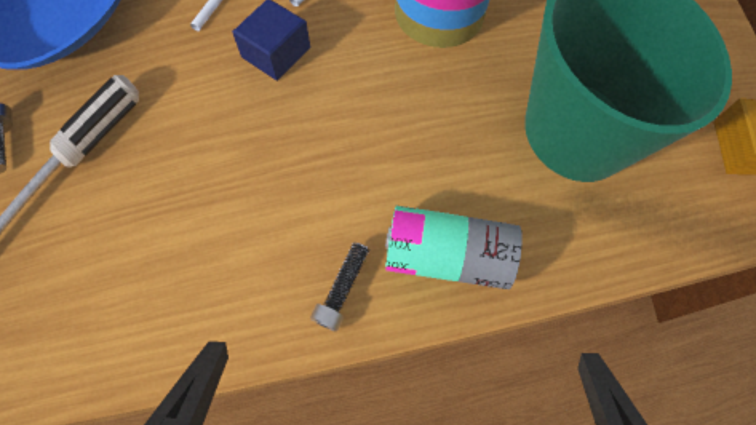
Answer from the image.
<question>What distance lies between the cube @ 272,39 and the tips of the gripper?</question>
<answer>16.9 centimetres.</answer>
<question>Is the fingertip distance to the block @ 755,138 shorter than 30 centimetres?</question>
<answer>Yes.</answer>
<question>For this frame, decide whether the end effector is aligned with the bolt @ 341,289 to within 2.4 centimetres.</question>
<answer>No.</answer>
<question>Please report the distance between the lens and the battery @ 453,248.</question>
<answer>21.6 centimetres.</answer>
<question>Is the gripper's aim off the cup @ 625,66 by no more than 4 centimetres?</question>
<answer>No.</answer>
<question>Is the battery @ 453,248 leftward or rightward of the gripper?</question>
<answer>Right.</answer>
